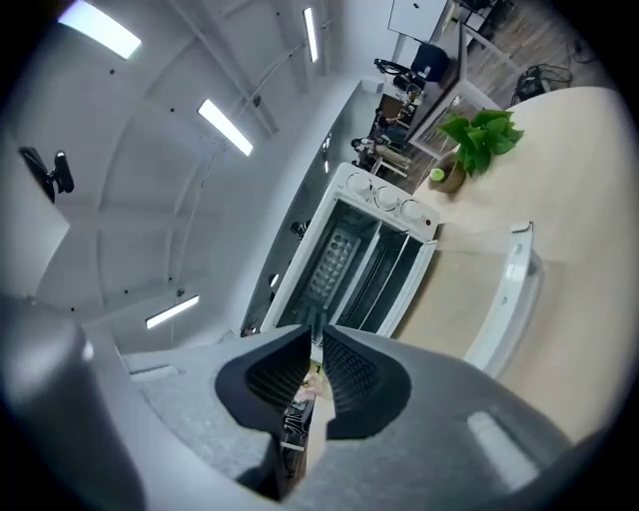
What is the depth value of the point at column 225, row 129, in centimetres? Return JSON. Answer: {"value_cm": 149.3}
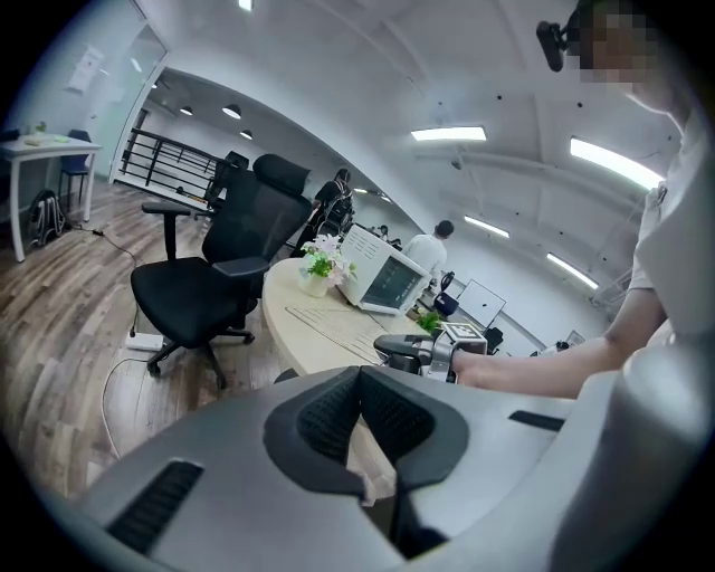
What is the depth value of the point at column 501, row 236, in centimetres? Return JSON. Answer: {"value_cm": 375.5}
